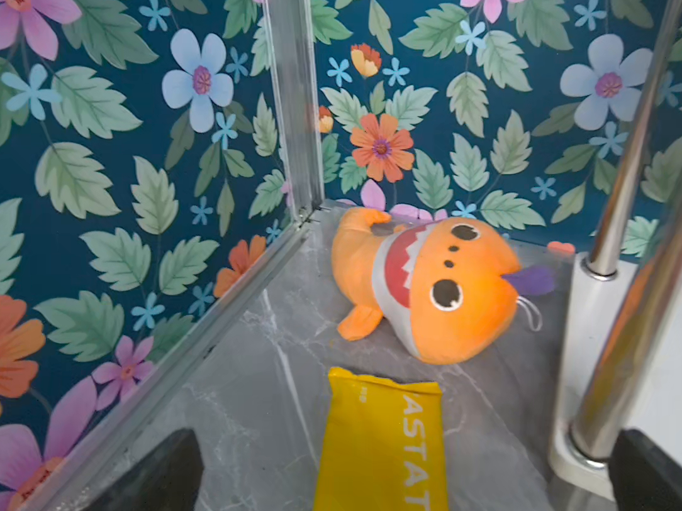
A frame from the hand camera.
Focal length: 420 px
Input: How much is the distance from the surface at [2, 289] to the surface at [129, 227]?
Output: 3.8 inches
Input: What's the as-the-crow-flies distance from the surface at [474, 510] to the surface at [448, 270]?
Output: 5.8 inches
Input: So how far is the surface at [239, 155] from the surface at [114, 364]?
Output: 8.9 inches
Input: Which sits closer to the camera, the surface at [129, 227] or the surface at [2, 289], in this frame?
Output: the surface at [2, 289]
